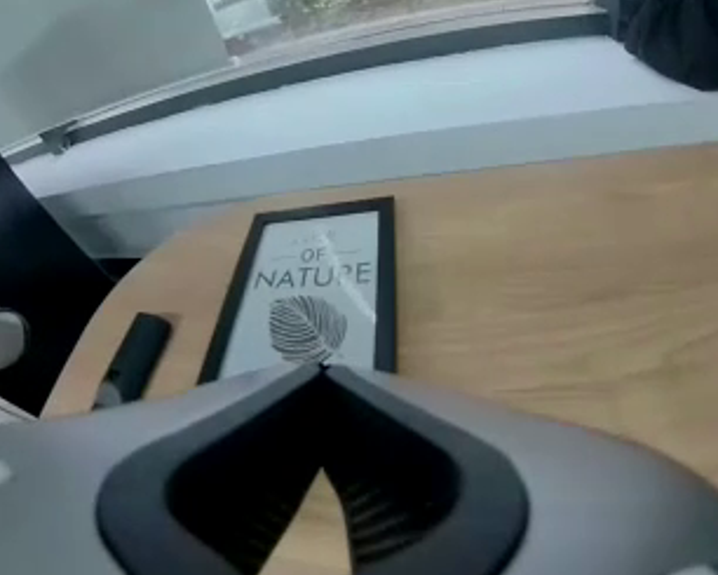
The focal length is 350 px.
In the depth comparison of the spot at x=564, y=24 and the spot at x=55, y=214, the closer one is the spot at x=564, y=24.
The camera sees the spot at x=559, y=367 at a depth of 0.233 metres.
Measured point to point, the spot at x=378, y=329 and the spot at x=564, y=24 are 0.806 metres apart.
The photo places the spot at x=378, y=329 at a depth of 0.273 metres.
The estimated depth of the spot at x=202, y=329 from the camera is 0.316 metres.
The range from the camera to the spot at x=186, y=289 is 0.346 metres.
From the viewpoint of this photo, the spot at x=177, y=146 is 0.693 metres away.
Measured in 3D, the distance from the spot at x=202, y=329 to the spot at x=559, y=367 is 0.289 metres.
